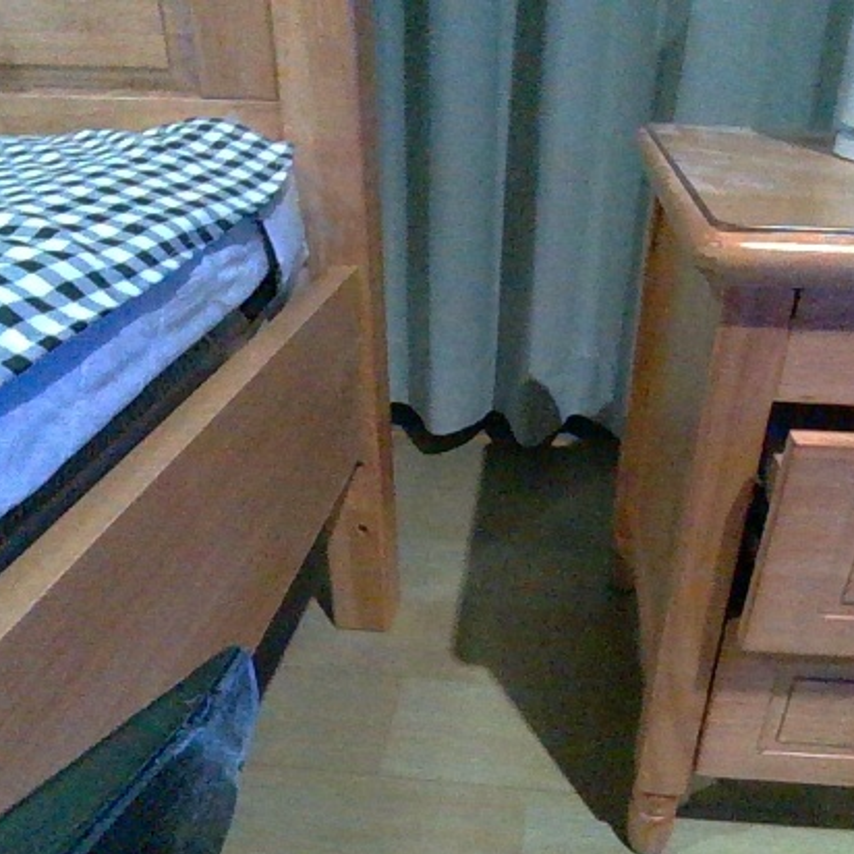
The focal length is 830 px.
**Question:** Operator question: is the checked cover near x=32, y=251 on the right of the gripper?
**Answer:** No

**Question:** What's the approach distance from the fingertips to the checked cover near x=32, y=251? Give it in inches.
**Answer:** 10.2 inches

